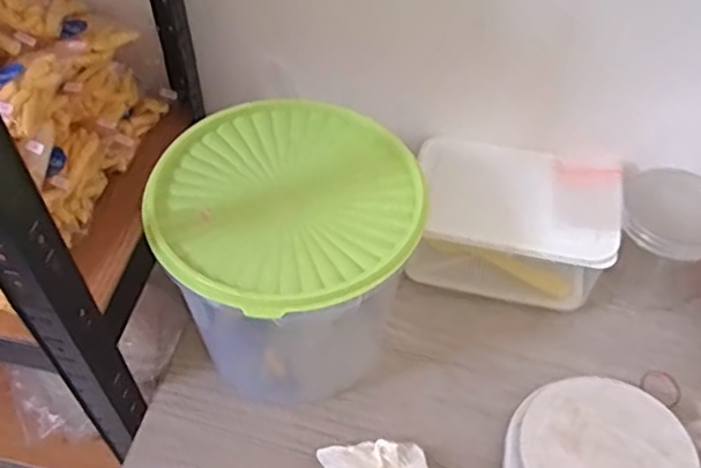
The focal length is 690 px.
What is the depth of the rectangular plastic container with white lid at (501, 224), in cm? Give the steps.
Endpoints: (427, 210), (621, 244)
Actual size ≈ 19.1 cm
Size in the image = sqrt((621 - 427)^2 + (244 - 210)^2) = 197 px
Distance = focal length * actual size / size in the image = 690 * 19.1 / 197 = 66.9 cm
